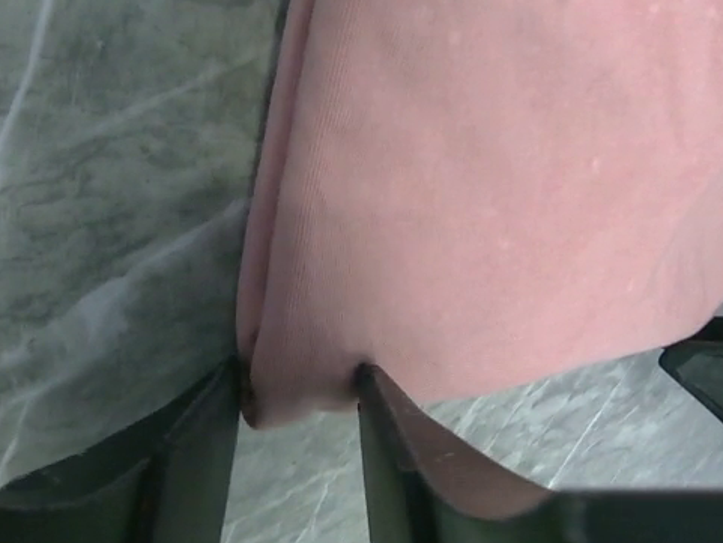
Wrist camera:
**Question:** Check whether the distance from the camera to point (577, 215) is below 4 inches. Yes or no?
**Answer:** no

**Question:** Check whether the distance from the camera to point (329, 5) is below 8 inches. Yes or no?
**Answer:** yes

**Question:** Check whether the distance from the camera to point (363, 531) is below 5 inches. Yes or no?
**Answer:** no

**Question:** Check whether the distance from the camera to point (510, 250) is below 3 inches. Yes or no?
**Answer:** no

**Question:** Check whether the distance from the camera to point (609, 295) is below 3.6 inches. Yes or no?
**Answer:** no

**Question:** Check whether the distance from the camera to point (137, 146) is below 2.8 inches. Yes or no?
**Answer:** no

